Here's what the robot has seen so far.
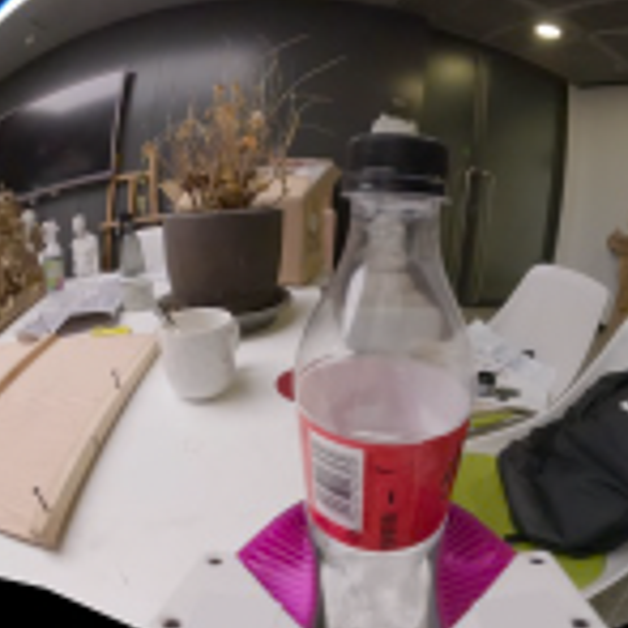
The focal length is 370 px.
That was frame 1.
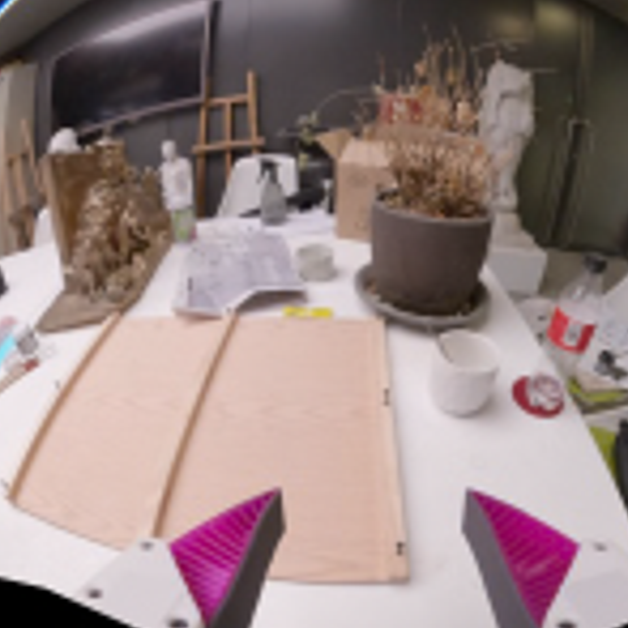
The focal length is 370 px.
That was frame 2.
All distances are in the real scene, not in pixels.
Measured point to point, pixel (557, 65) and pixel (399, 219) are 118.0 inches apart.
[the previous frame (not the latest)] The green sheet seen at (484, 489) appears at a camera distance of 24.5 inches.
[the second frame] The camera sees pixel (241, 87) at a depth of 86.2 inches.
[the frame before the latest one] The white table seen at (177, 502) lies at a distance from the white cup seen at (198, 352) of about 6.7 inches.
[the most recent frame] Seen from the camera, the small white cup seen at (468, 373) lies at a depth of 16.7 inches.
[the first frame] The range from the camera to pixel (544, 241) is 128.4 inches.
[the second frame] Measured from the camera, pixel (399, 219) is 22.7 inches away.
